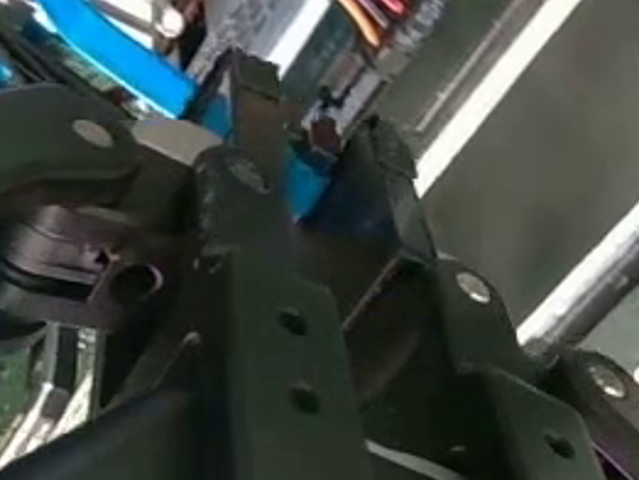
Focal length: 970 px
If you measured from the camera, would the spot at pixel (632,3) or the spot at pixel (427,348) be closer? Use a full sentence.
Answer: Between the spot at pixel (632,3) and the spot at pixel (427,348), the lens is nearest to the spot at pixel (427,348).
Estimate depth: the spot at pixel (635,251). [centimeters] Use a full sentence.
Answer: The spot at pixel (635,251) lies at roughly 21.2 cm from the camera.
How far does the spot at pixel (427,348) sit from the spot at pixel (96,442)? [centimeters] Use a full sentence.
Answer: In the real scene, the spot at pixel (96,442) and the spot at pixel (427,348) are separated by 4.9 cm, point to point.
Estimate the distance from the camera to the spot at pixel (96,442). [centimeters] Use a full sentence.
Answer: The estimated depth of the spot at pixel (96,442) from the camera is 7.9 cm.
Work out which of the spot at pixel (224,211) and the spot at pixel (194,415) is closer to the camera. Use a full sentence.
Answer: Between the spot at pixel (224,211) and the spot at pixel (194,415), the one more in the foreground is the spot at pixel (194,415).
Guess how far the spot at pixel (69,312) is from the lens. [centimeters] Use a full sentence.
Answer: The spot at pixel (69,312) appears at a camera distance of 11.1 cm.
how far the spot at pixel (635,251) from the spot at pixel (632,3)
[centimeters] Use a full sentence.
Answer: The 3D distance between the spot at pixel (635,251) and the spot at pixel (632,3) comes to 8.3 cm.
